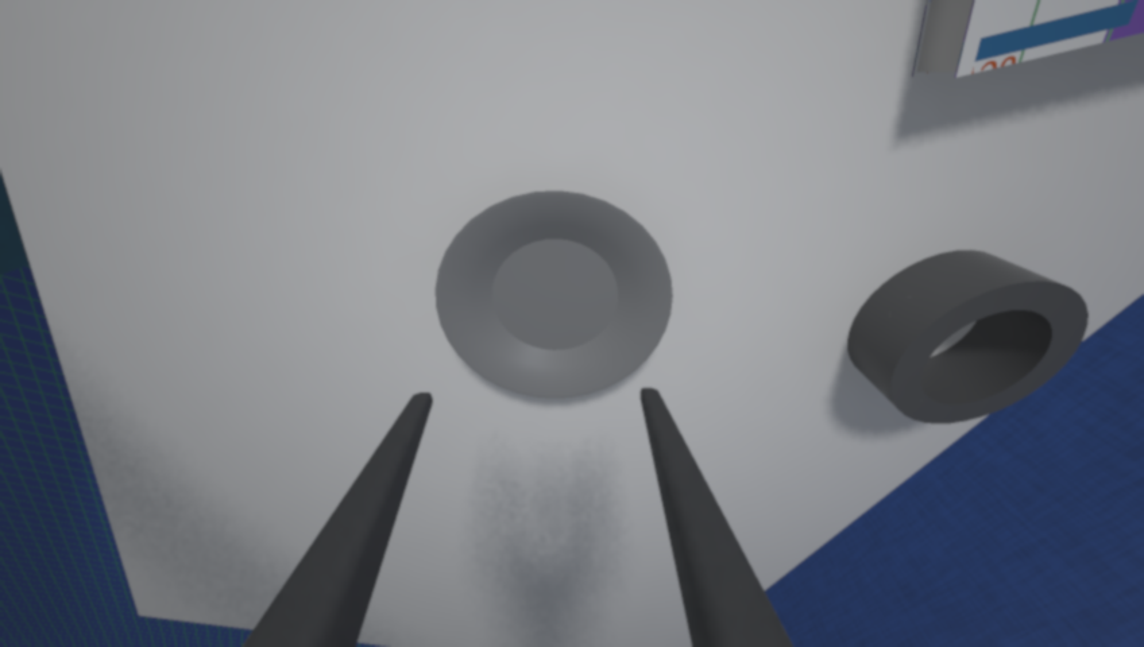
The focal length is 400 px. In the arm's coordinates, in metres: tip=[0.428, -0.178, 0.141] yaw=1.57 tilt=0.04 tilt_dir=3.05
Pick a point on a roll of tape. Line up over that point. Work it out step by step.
Roll of tape: at (982, 353)
Going straight down, the gripper lands at: (546, 251)
Gap right in the picture ≈ 0.315 m
Gap up in the picture ≈ -0.079 m
Picture right, in the arm's axes = (cos(yaw), sin(yaw)) = (cos(1.57), sin(1.57)) = (0.001, 1.000)
Picture up, in the arm's axes = (-sin(yaw), cos(yaw)) = (-1.000, 0.001)
Move = gap right · picture right + gap up · picture up = 0.315 · (0.001, 1.000) + (-0.079) · (-1.000, 0.001) = (0.079, 0.315) m
Target = tip + move = (0.428, -0.178) + (0.079, 0.315) = (0.507, 0.137) m
Length of the move = √(0.079² + 0.315²) = 0.325 m
Lined up before the move (within 0.02 m)? 0.325 ≥ 0.02, so no
